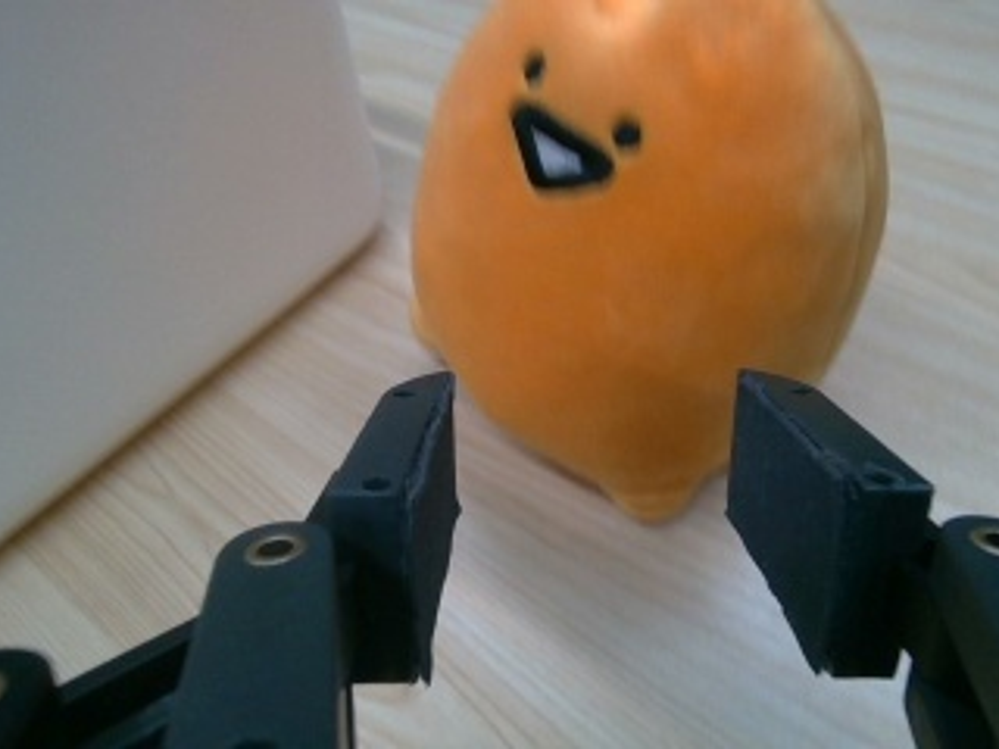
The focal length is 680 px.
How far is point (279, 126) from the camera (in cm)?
21.2
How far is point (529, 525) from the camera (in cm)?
20.4
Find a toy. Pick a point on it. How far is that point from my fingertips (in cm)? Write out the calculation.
Where the fingertips would meet: pixel (589, 413), depth ≈ 11.2 cm
Toy: pixel (650, 220), depth ≈ 13.5 cm
Ahead = object depth − fingertip depth = 13.5 − 11.2 = 2.3 cm
Right of the fingertips ≈ 1.4 cm
Down from the fingertips ≈ -3.7 cm
Distance = √(ahead² + right² + down²) = √(2.3² + 1.4² + (-3.7)²) = 4.6 cm
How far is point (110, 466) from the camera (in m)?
0.226
